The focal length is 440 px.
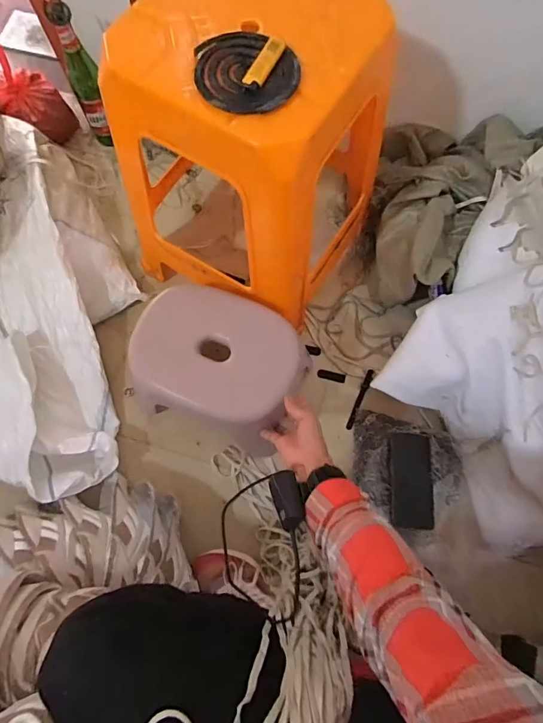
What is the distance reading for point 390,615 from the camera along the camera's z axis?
0.353 m

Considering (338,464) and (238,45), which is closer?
(238,45)

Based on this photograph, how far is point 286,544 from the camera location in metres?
0.780

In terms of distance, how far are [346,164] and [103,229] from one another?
0.541 meters

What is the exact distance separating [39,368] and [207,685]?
641 mm

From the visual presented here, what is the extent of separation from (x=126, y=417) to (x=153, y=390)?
7.31 inches

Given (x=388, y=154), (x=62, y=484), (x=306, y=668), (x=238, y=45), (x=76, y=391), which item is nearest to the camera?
(x=306, y=668)

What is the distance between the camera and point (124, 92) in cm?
52.8

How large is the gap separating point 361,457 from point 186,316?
40.4 cm

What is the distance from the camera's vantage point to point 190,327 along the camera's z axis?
71.7 centimetres

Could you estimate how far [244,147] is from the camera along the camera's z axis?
19.28 inches

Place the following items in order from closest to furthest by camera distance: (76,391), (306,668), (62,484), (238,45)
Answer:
(306,668) < (238,45) < (62,484) < (76,391)

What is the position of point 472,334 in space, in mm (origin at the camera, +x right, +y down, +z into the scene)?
(332, -45, 721)

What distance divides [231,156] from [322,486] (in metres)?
0.401

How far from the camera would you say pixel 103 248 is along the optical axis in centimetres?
91.9

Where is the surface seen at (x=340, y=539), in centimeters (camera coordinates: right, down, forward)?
(7.2, 18.5, 45.5)

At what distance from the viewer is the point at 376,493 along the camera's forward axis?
77.2 centimetres

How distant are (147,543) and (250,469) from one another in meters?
0.226

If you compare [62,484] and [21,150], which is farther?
[21,150]

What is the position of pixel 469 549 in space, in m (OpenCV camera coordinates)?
(0.337, 0.321, 0.745)

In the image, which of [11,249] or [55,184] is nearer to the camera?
[11,249]

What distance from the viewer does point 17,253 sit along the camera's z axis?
2.795ft

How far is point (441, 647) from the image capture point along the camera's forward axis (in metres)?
0.299
